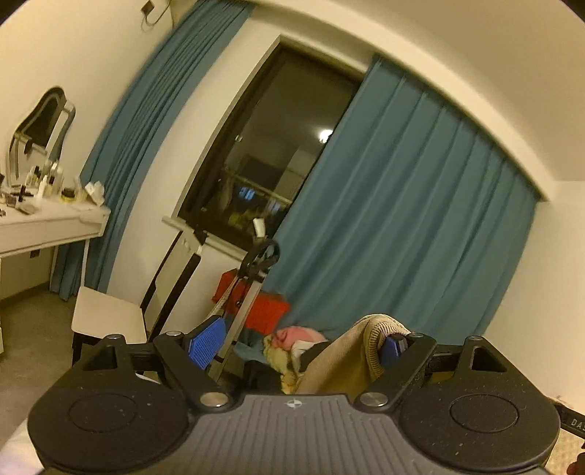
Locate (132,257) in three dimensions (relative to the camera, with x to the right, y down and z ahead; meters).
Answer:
(-1.197, 0.039, 1.734)

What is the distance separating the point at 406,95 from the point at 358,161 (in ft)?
1.976

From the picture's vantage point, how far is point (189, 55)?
1404 mm

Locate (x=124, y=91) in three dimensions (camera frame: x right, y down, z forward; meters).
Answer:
(-1.216, -1.140, 1.377)

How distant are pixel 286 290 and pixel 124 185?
1.351m

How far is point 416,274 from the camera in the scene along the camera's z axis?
1.569 metres

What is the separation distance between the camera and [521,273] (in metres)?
1.571

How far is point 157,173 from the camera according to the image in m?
1.649

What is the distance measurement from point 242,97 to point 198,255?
1.237m

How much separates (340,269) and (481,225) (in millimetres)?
1059

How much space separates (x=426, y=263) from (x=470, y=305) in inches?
21.93

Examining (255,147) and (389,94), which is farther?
(255,147)

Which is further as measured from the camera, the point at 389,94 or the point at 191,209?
the point at 191,209

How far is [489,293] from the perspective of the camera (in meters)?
1.635

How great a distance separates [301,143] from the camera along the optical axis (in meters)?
1.727

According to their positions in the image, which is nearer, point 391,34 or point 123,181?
point 391,34

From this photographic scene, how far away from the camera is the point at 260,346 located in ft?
4.725

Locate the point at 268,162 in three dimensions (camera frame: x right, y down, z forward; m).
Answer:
(-0.182, -0.598, 1.739)

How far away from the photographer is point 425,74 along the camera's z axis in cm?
128.8

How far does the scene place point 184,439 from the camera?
4.3cm

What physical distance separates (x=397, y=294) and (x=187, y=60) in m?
2.119
